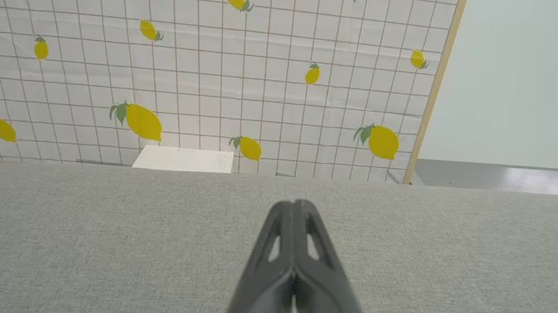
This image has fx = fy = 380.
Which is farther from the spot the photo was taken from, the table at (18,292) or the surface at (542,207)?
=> My answer is the surface at (542,207).
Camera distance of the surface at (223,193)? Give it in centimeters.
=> It's 38.2 cm away.
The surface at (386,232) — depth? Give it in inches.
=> I'd say 13.4 in.
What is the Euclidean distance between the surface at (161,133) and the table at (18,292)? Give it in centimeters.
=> ~66.0 cm
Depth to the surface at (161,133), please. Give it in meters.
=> 0.885 m or so.
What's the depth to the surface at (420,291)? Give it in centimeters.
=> Close to 27.8 cm.
